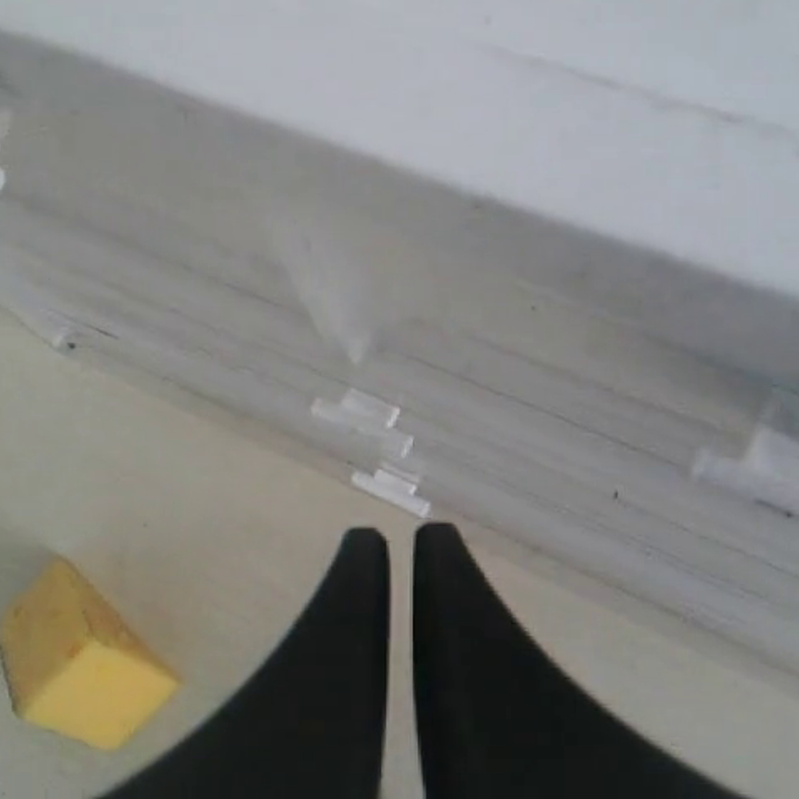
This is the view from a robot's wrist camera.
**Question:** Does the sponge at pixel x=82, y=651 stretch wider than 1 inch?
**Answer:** Yes

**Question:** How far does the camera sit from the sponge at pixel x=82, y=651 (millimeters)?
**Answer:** 267

